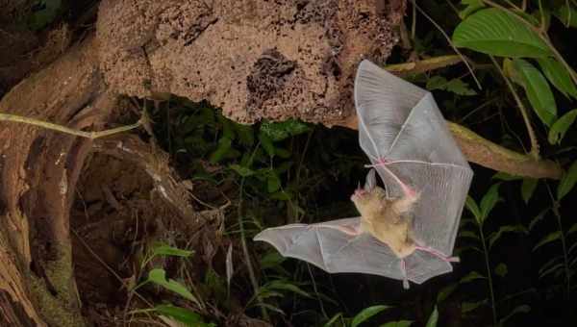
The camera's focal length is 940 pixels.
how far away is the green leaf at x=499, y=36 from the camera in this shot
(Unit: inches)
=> Maybe 33.0 inches.
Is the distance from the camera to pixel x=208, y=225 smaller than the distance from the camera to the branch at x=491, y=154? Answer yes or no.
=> No.
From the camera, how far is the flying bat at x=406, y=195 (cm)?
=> About 90.8 centimeters.
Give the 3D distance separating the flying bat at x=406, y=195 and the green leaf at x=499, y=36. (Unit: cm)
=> Close to 17.8 centimeters.
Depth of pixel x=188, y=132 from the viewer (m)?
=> Around 1.285 meters.
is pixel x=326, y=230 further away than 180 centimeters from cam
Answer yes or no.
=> No.
